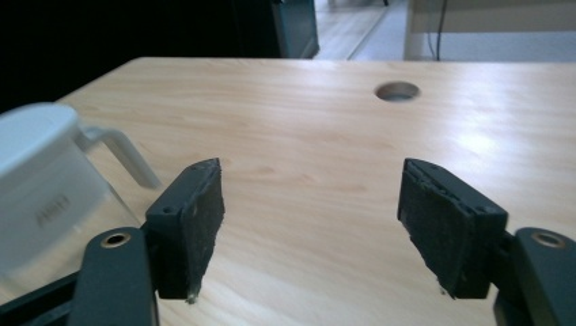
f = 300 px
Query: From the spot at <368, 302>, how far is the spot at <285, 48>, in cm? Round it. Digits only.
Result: 160
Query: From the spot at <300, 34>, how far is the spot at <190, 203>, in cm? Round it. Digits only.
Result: 196
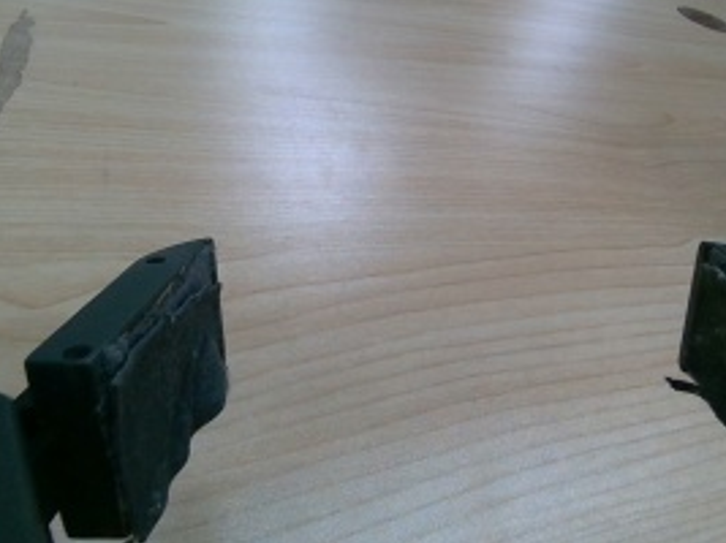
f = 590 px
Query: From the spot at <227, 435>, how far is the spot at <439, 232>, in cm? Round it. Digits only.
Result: 10
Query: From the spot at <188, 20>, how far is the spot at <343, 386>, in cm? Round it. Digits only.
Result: 20
